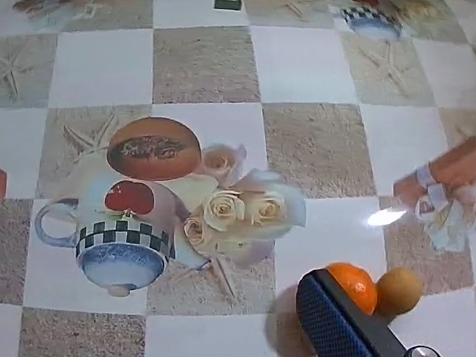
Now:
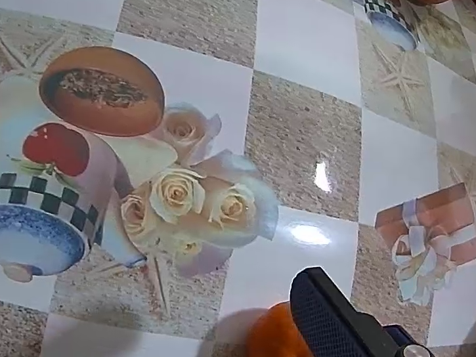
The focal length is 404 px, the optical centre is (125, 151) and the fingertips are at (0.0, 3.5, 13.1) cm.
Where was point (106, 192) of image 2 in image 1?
[171, 220]
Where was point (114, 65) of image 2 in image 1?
[157, 129]
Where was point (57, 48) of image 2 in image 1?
[113, 127]
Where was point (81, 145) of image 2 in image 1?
[146, 191]
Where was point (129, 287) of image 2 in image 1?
[202, 284]
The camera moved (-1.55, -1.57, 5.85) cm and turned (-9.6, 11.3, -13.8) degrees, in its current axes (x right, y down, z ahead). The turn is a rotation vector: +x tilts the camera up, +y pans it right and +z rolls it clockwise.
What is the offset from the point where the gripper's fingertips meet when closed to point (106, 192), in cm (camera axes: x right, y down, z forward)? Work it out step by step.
Match in image 1: (171, 220)
Lens distortion: small
Without the rotation = (171, 220) rotated by (9.6, -11.3, 13.8) degrees = (82, 151)
Parallax in y = 151 - 192 = -41 px
Pixels from centre = 151 - 151 = 0 px
Depth = (focal length * move down - pixels from centre * move ahead) / parallax = (404 * (-1.57) - 0 * 5.85) / (-41) = (-634.28 - 0) / (-41) = -634.28 / (-41) = 15.5 cm
Right of the camera = (x - centre x) * depth / focal length = (106 - 125) * 15.5 / 404 = -0.7 cm
Down from the camera = (y - centre y) * depth / focal length = (192 - 151) * 15.5 / 404 = 1.6 cm
From the fingertips = (right, down, depth) - fingertips = (-0.7, 1.6, 15.5) - (0.0, 3.5, 13.1) = (-0.7, -1.9, 2.4) cm
Between the fingers? no
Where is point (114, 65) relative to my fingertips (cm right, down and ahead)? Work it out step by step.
Match in image 1: (157, 129)
Lens distortion: small
Without the rotation = (157, 129) rotated by (9.6, -11.3, 13.8) degrees = (90, 59)
Parallax in x = 90 - 114 = -24 px
Pixels from centre = 90 - 125 = -35 px
Depth = (focal length * move right - pixels from centre * move ahead) / parallax = (404 * (-1.55) - (-35) * 5.85) / (-24) = (-626.2 - (-204.75)) / (-24) = -421.45 / (-24) = 17.6 cm
Right of the camera = (x - centre x) * depth / focal length = (114 - 125) * 17.6 / 404 = -0.5 cm
Down from the camera = (y - centre y) * depth / focal length = (65 - 151) * 17.6 / 404 = -3.7 cm
From the fingertips = (right, down, depth) - fingertips = (-0.5, -3.7, 17.6) - (0.0, 3.5, 13.1) = (-0.5, -7.2, 4.5) cm
Between the fingers? no
